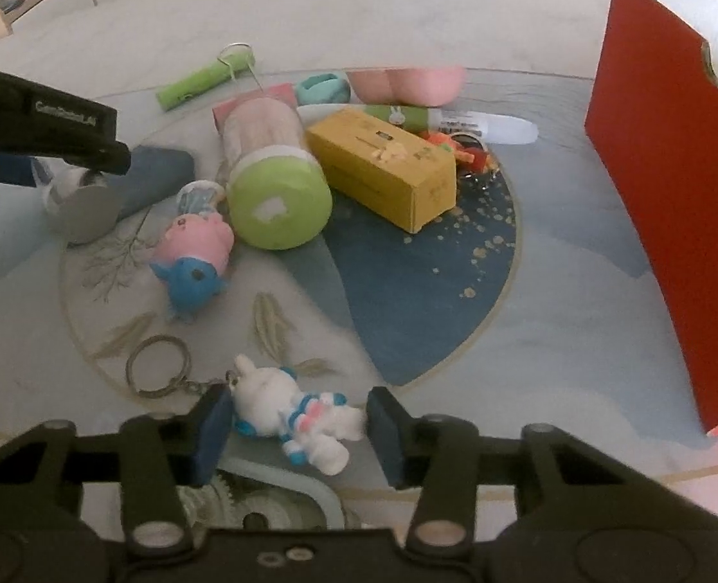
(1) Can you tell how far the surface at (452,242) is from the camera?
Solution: Roughly 230 mm.
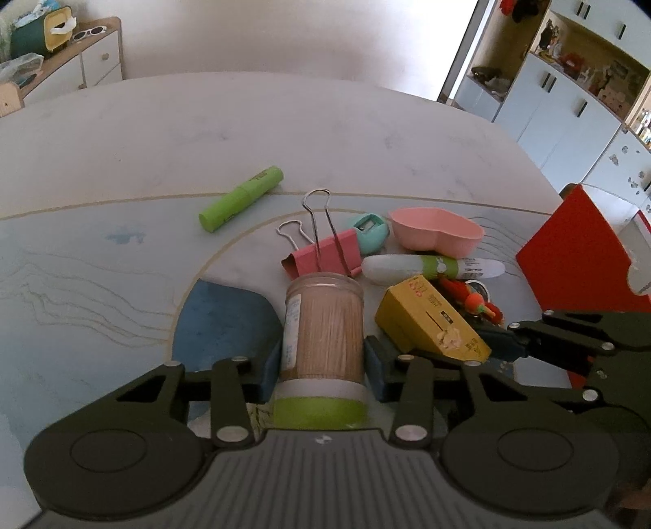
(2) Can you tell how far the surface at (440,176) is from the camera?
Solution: Roughly 323 mm.
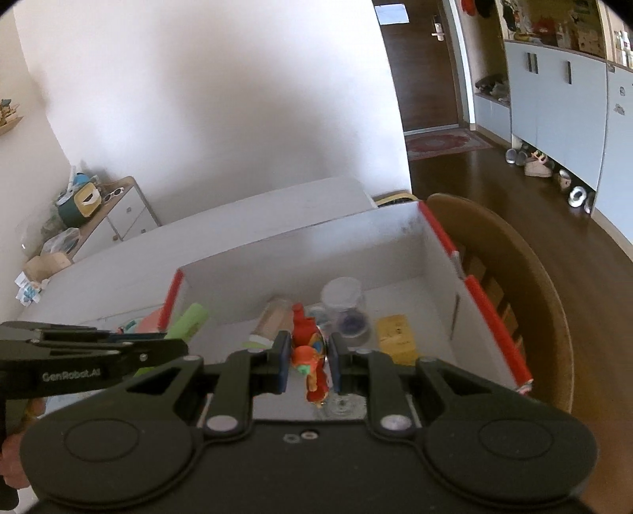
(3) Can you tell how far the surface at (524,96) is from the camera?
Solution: Roughly 1280 mm.
